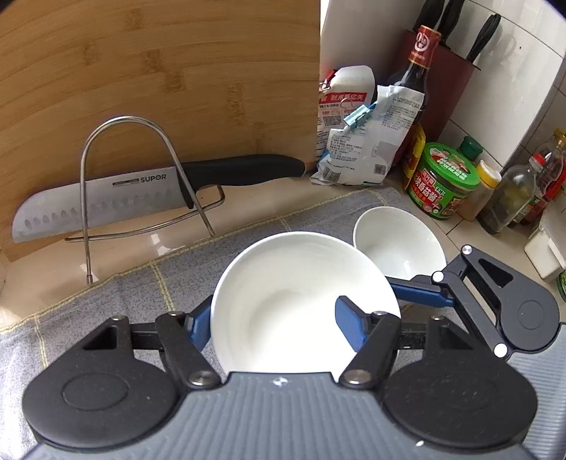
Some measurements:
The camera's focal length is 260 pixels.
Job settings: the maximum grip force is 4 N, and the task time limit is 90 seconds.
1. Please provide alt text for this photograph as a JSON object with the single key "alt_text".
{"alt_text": "A black gripper reaches toward white dishware on a grey cloth, with a knife, a wooden board, jars and bottles on the counter behind."}
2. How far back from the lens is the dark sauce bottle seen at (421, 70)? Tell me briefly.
Roughly 10.1 inches from the viewpoint.
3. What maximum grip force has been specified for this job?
4 N
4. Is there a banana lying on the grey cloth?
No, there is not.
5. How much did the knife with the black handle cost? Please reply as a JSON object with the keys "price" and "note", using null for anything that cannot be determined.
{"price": null, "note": "The price of the knife cannot be determined from the photograph."}
